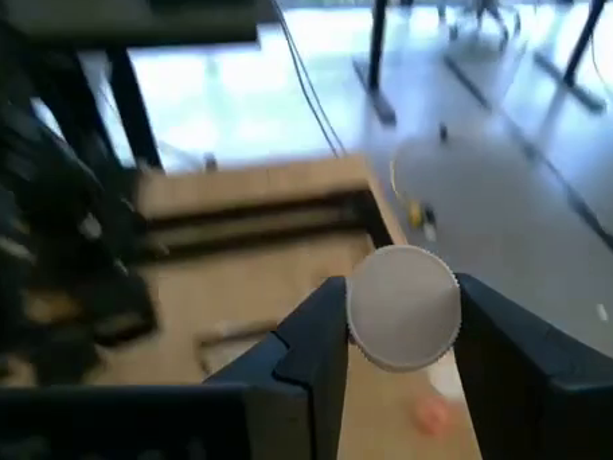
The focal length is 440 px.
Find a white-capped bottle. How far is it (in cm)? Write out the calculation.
Location: (402, 307)
Opposite edges: (403, 245), (403, 371)
Span in the image = 371 - 245 = 126 px
Real span ≈ 2.8 cm
Depth = focal length × real span / span in the image = 440 × 2.8 / 126 = 9.8 cm
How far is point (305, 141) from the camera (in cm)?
217.4
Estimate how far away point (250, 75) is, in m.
2.59
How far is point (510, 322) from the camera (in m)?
0.08
